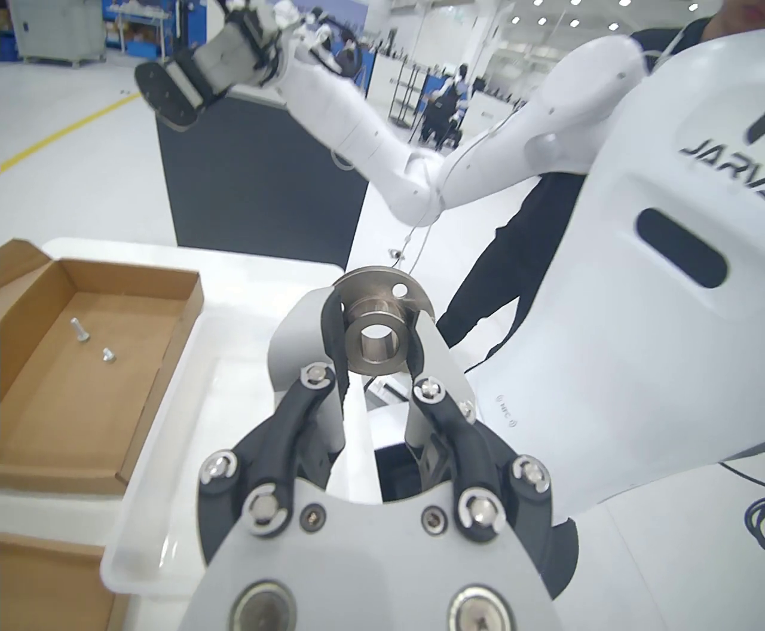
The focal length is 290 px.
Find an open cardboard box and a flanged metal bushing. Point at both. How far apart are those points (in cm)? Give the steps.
Open cardboard box: at (66, 412), depth ≈ 33.3 cm
Flanged metal bushing: at (383, 285), depth ≈ 13.5 cm
Offset in the image plane ≈ 41.6 cm
Depth offset = 33.3 − 13.5 = 19.8 cm
Distance = √(offset in the image plane² + depth offset²) = √(41.6² + 19.8²) = 46.1 cm
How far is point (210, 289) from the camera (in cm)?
53.7
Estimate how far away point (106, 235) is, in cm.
157.5
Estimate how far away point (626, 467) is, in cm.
24.8
